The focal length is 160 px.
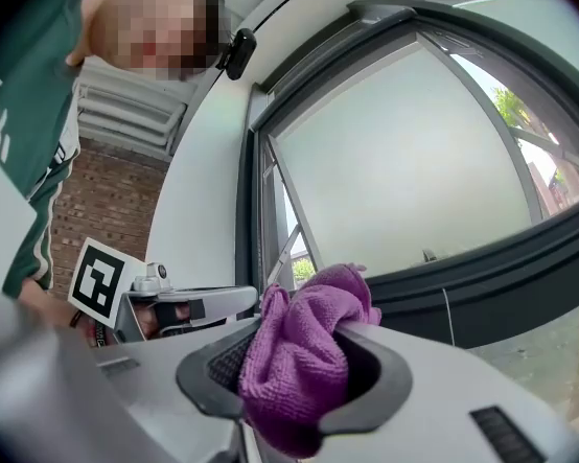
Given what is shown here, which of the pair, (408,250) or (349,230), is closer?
(408,250)

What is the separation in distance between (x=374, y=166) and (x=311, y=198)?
0.262 m

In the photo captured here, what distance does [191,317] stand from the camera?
129 mm

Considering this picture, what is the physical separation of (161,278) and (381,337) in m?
0.227

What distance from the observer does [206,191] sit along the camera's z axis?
0.468m

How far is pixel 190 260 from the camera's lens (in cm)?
37.1

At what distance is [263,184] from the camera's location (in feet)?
1.871

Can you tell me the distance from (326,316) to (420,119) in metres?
0.610

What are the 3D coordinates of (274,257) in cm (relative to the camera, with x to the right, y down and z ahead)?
(-4.9, 8.3, 49.7)

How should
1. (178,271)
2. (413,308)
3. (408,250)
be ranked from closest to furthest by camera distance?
(413,308) < (178,271) < (408,250)

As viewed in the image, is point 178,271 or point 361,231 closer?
point 178,271

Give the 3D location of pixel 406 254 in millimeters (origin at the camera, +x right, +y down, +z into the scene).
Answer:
(353, 68, 407)

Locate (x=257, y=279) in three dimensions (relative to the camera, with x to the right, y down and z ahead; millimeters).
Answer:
(-87, 130, 414)

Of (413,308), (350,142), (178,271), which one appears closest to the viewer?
(413,308)

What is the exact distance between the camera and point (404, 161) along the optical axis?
39.3 cm

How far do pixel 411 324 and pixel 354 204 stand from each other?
0.416m

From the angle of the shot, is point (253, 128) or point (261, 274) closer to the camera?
point (261, 274)

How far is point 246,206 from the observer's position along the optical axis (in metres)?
0.518

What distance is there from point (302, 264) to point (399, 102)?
2.214 ft

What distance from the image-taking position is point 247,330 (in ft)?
0.251

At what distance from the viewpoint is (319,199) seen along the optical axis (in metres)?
0.602

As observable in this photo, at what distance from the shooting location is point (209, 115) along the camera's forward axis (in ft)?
1.873

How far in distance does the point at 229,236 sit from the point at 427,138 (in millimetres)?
681
